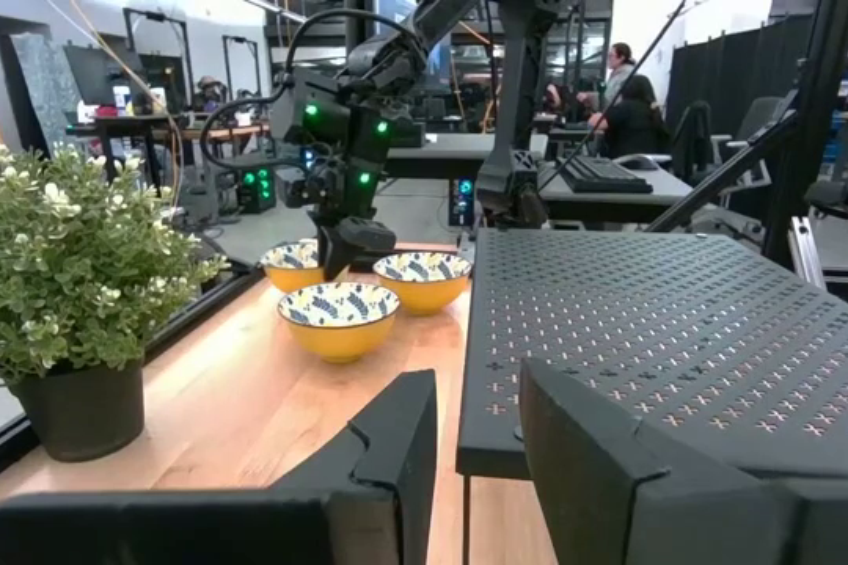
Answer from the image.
1. Would the centre of the photo get closer to the potted plant if the potted plant were nudged slightly rightward?
A. no B. yes
B
2. If I push the potted plant from its right side, will it move toward the centre or away from the centre of the photo?
A. toward the centre B. away from the centre
B
